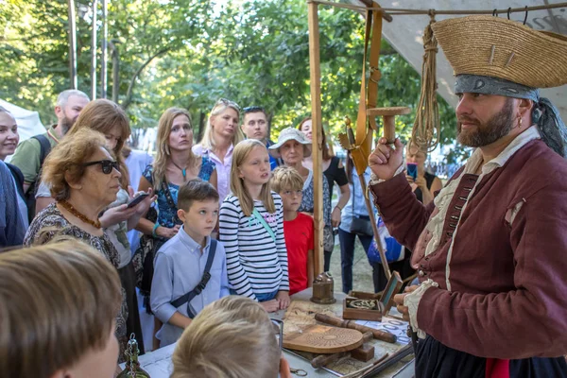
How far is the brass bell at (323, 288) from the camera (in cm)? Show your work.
Opposite edges: (324, 271), (324, 304)
Actual span ≈ 19.5 cm
Span in the image = 304 − 271 = 33 px
Focal length ≈ 450 px
Distance from the camera = focal length × actual span / span in the image = 450 × 19.5 / 33 = 265.9 cm
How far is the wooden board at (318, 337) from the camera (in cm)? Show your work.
Opposite edges: (284, 334), (361, 345)
Actual span ≈ 34.3 cm
Span in the image = √((361 − 284)² + (345 − 334)²) = 78 px
Distance from the camera = focal length × actual span / span in the image = 450 × 34.3 / 78 = 197.9 cm
